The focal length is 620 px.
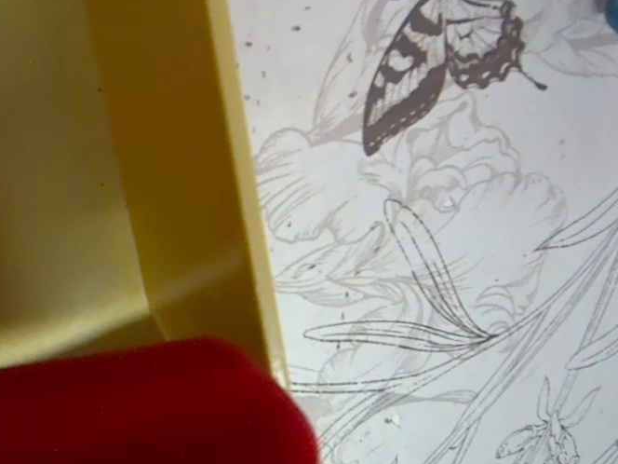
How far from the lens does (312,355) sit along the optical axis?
0.601ft

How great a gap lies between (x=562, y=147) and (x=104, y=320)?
0.15 m

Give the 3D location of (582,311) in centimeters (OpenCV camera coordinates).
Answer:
(8.2, 2.4, 24.4)

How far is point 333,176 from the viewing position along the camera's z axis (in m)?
0.17

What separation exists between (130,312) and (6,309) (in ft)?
0.10

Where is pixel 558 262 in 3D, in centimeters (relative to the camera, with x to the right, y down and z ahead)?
(7.2, 0.9, 23.2)

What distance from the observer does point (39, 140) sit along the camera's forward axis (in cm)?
12.4

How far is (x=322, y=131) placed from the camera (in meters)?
0.17

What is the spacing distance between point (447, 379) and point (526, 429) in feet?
0.14

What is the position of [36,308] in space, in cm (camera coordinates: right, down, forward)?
(-6.1, 1.7, 13.1)

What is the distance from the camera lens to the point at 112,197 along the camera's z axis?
137 mm

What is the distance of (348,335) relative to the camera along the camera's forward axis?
0.620 ft

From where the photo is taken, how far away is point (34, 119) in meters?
0.12

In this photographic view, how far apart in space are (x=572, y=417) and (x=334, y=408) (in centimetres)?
10.0

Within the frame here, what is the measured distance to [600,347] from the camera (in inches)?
10.00

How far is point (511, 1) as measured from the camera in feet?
0.64

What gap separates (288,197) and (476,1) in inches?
2.82
